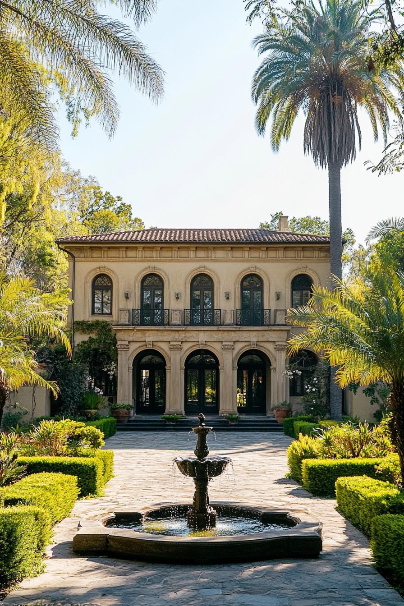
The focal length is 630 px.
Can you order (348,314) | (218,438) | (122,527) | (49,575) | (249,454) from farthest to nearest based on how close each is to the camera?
(218,438) → (249,454) → (348,314) → (122,527) → (49,575)

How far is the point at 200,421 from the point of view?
10055 mm

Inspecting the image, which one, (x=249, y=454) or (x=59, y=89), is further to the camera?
(x=249, y=454)

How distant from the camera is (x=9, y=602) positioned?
6.29 m

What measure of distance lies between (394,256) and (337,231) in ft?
8.40

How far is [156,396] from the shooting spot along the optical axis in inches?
1221

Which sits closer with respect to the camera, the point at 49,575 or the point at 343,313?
the point at 49,575

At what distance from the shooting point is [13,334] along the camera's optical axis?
14.0 metres

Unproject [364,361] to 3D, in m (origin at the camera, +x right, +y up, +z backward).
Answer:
(2.79, -1.00, -10.80)

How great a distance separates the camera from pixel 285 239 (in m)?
30.4

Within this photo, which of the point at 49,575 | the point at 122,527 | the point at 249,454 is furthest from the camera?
the point at 249,454

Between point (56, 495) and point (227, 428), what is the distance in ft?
57.0

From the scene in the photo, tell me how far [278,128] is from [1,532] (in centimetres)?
2326

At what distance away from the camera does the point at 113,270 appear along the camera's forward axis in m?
30.3

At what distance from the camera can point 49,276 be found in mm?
36000

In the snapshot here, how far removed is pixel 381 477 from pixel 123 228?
119 ft

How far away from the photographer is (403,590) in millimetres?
6652

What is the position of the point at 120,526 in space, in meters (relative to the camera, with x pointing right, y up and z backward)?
(-1.19, -3.25, -9.16)

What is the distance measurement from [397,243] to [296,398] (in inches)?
335

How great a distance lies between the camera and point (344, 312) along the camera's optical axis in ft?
37.0

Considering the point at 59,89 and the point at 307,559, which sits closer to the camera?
the point at 307,559

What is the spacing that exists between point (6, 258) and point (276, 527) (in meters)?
25.7

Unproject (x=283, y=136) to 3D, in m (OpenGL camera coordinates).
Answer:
(3.53, 7.18, -27.16)
